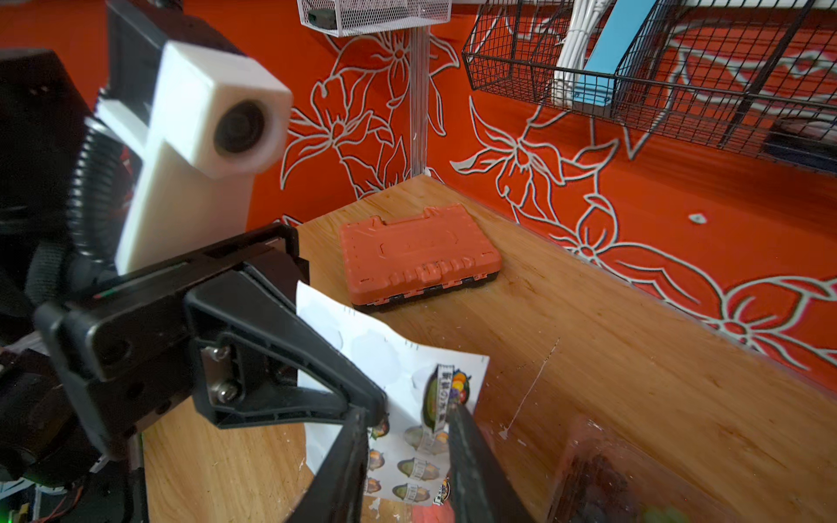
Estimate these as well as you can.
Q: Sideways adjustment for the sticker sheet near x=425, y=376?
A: Right by 0.5 centimetres
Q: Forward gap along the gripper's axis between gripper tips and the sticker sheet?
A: 1.5 centimetres
